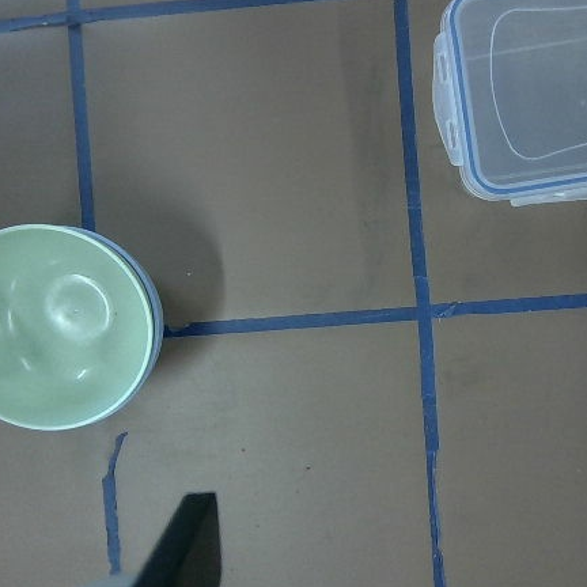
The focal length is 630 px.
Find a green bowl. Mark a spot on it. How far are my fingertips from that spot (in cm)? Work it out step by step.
Where the fingertips would meet: at (406, 503), depth ≈ 16.0 cm
Green bowl: at (48, 313), depth ≈ 46.3 cm
Ahead = object depth - fingertip depth = 46.3 - 16.0 = 30.3 cm
Right of the fingertips ≈ -24.0 cm
Down from the fingertips ≈ -3.0 cm
Distance = sqrt(ahead^2 + right^2 + down^2) = sqrt(30.3^2 + (-24.0)^2 + (-3.0)^2) = 38.8 cm
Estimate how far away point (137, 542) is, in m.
0.483
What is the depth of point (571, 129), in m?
0.386
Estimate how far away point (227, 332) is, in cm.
47.6
